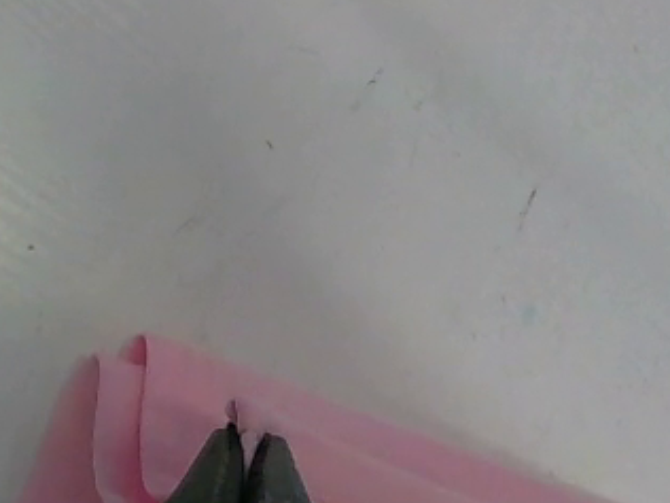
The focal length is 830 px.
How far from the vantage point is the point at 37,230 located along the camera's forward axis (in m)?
0.196

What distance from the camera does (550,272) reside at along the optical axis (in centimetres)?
27.0

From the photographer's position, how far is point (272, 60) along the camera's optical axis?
228 millimetres

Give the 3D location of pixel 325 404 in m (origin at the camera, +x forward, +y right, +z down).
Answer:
(0.230, -0.003, 0.043)

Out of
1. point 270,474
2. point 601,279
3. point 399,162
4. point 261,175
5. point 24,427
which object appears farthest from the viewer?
point 601,279

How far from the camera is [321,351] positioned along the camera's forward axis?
0.754 feet

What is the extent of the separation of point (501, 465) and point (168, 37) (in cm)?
15.9

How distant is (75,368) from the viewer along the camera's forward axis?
19.8cm

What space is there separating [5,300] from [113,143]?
0.047 m

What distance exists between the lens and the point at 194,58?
8.55 inches

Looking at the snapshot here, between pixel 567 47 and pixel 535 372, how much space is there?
0.103m

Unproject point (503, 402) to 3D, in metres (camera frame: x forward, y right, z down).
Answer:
(0.259, 0.052, 0.047)

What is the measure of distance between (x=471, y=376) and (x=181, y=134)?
4.43 inches

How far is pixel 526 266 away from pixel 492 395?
0.138 ft

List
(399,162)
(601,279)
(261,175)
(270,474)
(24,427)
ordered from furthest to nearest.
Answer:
(601,279), (399,162), (261,175), (24,427), (270,474)

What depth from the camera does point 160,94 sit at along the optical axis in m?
0.213

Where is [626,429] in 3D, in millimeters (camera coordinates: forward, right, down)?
(283, 99, 61)

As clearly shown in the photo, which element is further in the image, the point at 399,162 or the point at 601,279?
the point at 601,279

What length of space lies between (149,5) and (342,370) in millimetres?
108

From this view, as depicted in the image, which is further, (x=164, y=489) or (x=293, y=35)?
(x=293, y=35)

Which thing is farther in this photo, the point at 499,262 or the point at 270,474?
the point at 499,262

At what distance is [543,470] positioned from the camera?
0.871 ft

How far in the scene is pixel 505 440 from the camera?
0.848 ft
